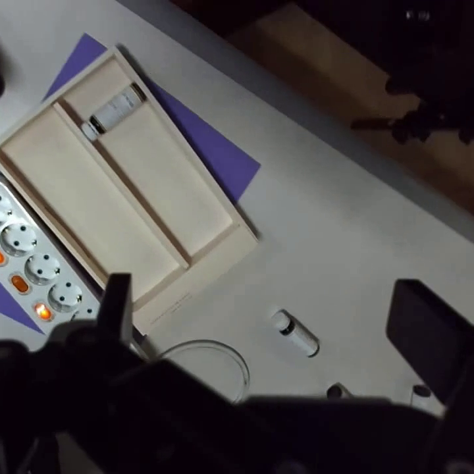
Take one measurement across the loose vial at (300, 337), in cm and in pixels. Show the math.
Physical size ≈ 8.8 cm
Endpoints: (274, 312), (317, 353)
Apparent size = √((317 - 274)² + (353 - 312)²) = 59 px
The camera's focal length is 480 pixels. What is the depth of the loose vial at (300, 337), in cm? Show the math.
Distance from the camera = focal length × physical size / apparent size = 480 × 8.8 / 59 = 71.6 cm
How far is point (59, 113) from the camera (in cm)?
53.5
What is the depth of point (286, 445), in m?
0.074
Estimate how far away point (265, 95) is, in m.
0.590
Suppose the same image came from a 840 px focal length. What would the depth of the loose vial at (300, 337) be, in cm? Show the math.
Distance from the camera = focal length × physical size / apparent size = 840 × 8.8 / 59 = 125.3 cm
